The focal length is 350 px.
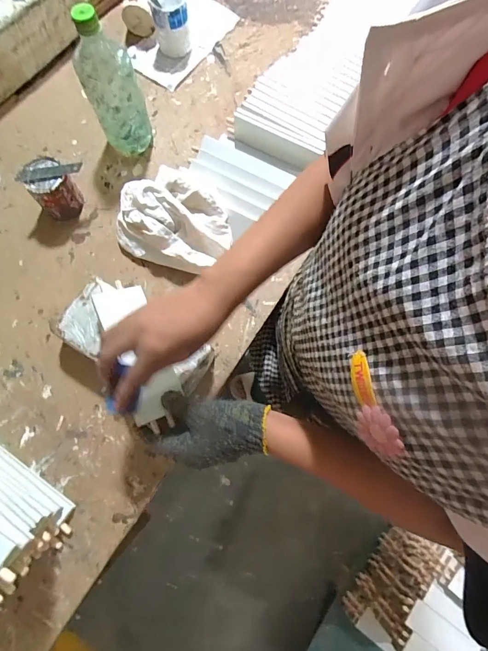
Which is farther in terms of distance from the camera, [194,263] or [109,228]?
[109,228]

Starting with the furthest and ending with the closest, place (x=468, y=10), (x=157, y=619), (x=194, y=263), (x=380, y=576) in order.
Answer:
1. (x=157, y=619)
2. (x=380, y=576)
3. (x=194, y=263)
4. (x=468, y=10)

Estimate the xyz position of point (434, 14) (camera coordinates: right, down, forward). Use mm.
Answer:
(98, -159, 179)

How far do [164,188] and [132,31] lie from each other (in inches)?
17.67

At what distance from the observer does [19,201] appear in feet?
2.00

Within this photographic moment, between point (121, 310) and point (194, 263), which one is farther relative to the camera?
point (194, 263)

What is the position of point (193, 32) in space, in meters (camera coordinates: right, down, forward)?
(-0.098, -0.568, 0.679)

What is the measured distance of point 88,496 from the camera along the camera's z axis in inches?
19.20

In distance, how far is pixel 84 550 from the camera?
0.46 metres

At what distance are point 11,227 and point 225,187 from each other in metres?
0.37

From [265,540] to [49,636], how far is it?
92.8 cm

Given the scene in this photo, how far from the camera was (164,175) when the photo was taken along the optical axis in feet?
1.73

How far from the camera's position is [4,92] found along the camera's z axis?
649 millimetres

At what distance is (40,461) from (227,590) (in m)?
1.02

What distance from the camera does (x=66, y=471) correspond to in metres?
0.50

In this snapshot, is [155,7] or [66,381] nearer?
[66,381]

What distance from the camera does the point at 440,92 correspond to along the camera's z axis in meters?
0.22

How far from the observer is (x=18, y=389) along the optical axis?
52.4cm

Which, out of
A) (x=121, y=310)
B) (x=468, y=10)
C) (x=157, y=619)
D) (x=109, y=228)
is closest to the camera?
(x=468, y=10)

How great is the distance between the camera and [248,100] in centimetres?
59.9

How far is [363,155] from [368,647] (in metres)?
1.43

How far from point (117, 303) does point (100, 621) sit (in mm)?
1166

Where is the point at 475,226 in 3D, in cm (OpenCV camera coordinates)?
(11.6, -5.0, 17.6)
